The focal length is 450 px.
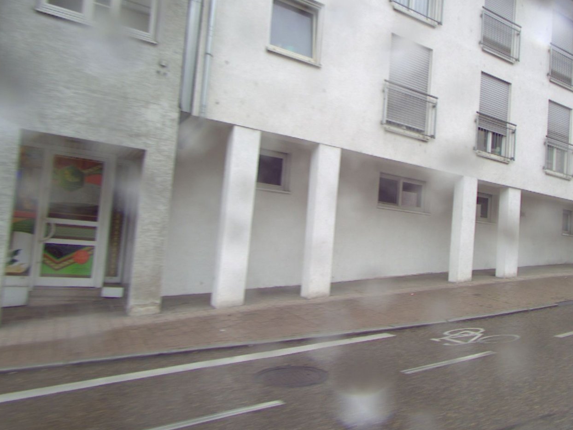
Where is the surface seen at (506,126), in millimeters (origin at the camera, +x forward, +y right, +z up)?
(12178, 6195, 2394)

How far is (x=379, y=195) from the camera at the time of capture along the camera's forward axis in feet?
40.4

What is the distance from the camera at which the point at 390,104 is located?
1030 cm

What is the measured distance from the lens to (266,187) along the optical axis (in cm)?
1053

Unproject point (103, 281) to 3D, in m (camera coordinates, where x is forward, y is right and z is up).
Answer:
(9.31, -3.55, -1.25)

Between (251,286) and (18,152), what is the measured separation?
5088 millimetres

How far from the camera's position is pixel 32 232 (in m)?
8.89

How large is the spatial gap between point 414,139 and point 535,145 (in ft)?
16.3

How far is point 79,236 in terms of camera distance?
9.22 meters

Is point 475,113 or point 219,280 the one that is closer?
point 219,280

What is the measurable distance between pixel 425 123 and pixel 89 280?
809 centimetres

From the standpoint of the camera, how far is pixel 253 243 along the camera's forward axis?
10.4 meters

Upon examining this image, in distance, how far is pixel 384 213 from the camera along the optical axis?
1216cm

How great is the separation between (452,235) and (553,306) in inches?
138

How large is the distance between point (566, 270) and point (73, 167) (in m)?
13.1

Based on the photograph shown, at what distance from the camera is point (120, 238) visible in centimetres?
994

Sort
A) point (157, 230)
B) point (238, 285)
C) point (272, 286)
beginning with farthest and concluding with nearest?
point (272, 286) → point (238, 285) → point (157, 230)

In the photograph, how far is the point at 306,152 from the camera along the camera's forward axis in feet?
36.1

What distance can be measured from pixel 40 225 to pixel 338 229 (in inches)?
251

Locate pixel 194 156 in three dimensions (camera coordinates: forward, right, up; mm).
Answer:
(9771, -1912, 1198)

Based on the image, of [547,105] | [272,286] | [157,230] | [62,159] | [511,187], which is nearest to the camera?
[157,230]

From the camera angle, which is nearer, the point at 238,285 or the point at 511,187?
the point at 238,285

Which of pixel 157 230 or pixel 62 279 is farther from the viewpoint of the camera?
pixel 62 279
